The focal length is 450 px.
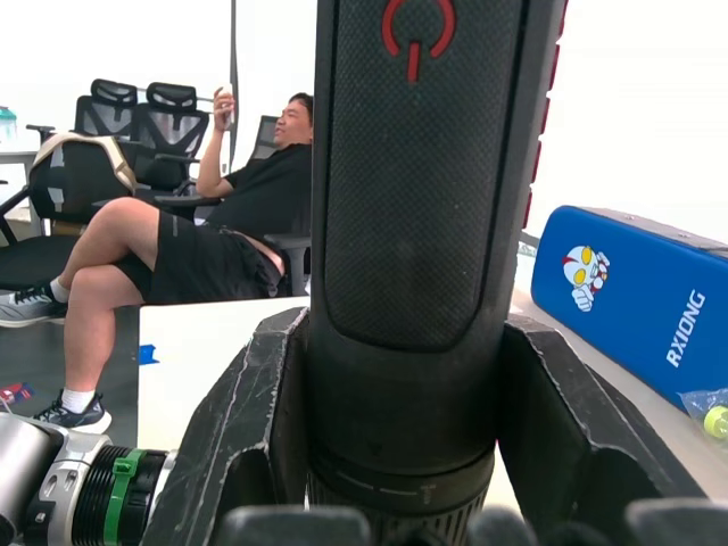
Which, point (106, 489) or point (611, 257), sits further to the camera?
point (611, 257)

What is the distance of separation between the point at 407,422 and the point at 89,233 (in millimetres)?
1451

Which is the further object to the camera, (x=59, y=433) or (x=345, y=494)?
(x=59, y=433)

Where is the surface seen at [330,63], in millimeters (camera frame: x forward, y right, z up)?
(60, -5, 28)

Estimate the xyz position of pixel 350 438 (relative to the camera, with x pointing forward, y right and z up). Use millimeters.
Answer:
(74, -2, -28)

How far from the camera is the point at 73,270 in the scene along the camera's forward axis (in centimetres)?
133.1

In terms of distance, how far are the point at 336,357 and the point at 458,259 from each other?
25mm

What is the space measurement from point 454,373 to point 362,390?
0.015 meters

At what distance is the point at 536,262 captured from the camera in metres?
0.786

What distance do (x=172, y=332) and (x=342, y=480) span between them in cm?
54.9

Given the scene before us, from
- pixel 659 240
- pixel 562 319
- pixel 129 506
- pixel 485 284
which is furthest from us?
pixel 562 319

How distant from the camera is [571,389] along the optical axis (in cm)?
6.2

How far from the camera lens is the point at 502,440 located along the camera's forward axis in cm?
8.2

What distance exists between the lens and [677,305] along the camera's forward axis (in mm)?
546

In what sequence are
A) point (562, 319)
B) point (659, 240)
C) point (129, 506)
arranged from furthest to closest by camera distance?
point (562, 319)
point (659, 240)
point (129, 506)

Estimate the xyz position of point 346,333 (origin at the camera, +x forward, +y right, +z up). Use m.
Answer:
(0.069, -0.003, -0.010)

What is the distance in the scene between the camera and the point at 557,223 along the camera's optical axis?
2.458ft

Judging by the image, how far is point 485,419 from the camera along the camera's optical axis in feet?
0.251

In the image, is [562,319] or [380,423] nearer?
[380,423]

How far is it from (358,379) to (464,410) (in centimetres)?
1.8

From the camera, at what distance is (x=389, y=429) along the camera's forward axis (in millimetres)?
72

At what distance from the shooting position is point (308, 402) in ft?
0.256

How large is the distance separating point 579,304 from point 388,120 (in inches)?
28.07
